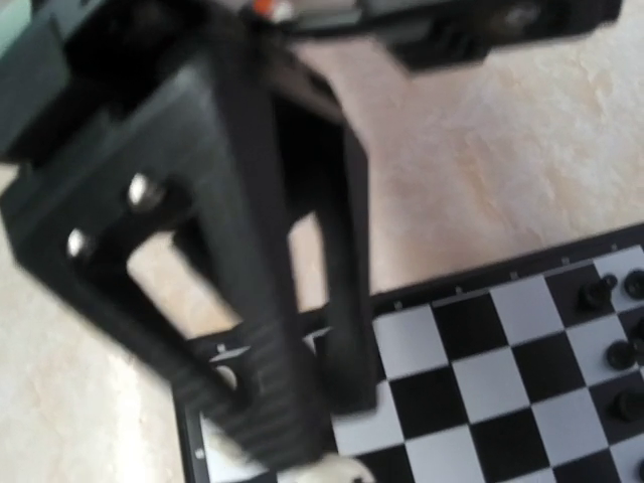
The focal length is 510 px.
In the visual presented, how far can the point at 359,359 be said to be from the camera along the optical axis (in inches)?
5.43

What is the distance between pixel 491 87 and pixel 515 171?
0.07 meters

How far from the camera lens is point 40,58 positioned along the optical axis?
88mm

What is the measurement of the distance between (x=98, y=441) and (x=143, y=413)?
31mm

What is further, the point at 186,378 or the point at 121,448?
the point at 121,448

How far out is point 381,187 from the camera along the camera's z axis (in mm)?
316

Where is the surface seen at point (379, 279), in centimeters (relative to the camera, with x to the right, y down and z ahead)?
(3.6, 2.1, 28.9)

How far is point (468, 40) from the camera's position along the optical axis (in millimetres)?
123

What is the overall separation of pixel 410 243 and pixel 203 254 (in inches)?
6.52

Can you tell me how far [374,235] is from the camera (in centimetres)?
30.2

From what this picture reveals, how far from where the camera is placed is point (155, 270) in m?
0.31

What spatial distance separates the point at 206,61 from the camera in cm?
8.3

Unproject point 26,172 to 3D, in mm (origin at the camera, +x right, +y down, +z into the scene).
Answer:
(-63, -15, 102)

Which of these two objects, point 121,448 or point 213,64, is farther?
point 121,448

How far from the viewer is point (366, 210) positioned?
0.14m

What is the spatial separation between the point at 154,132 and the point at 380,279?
0.22m

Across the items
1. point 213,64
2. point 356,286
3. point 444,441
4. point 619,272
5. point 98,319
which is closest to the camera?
point 213,64

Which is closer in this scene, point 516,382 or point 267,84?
point 267,84

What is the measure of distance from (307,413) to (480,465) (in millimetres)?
166

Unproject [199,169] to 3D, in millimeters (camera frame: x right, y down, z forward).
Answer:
(-20, -12, 86)

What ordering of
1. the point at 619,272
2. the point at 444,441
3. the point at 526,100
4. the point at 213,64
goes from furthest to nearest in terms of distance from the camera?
the point at 526,100 > the point at 619,272 > the point at 444,441 > the point at 213,64

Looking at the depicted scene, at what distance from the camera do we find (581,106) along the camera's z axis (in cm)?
33.0

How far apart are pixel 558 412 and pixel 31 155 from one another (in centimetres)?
24.4
